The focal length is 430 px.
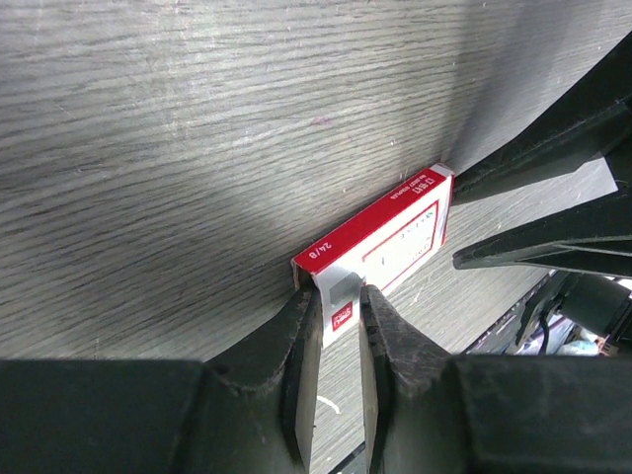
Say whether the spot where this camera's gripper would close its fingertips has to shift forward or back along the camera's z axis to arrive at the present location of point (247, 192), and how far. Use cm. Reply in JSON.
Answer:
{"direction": "back", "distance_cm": 3.7}

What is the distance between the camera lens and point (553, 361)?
0.033m

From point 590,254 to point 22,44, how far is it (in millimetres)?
187

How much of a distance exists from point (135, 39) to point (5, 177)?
0.033 m

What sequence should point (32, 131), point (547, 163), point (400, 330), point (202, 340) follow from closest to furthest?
point (32, 131) < point (400, 330) < point (202, 340) < point (547, 163)

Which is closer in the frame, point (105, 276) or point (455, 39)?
point (105, 276)

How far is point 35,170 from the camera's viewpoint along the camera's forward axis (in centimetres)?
7.8

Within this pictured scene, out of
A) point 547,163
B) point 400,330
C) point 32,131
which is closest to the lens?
point 32,131

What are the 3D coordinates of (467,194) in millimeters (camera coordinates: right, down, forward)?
(62, -17, 169)

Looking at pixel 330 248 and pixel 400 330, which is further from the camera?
pixel 330 248

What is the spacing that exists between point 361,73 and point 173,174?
0.193ft

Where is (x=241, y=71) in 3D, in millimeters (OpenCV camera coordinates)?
(-16, -36, 95)

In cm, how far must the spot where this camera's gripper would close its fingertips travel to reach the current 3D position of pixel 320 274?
2.1

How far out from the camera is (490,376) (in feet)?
0.106

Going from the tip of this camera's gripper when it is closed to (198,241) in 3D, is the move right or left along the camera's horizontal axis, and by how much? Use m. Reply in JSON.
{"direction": "left", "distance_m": 0.036}

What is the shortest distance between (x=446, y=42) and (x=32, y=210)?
0.407 ft

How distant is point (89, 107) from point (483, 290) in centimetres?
27.5

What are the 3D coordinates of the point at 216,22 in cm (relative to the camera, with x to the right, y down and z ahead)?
(-1.9, -4.3, 8.6)

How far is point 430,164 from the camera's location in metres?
0.166

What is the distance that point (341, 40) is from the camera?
0.354 ft

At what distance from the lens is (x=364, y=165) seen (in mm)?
139

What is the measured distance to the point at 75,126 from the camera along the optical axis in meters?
0.079

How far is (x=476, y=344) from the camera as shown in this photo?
0.359 meters

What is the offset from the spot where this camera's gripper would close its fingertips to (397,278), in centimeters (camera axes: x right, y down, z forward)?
(2.5, -0.2, 1.7)

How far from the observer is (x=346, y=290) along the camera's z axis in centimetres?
14.4

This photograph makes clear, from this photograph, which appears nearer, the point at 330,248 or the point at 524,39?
the point at 330,248

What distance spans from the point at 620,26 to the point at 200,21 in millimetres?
261
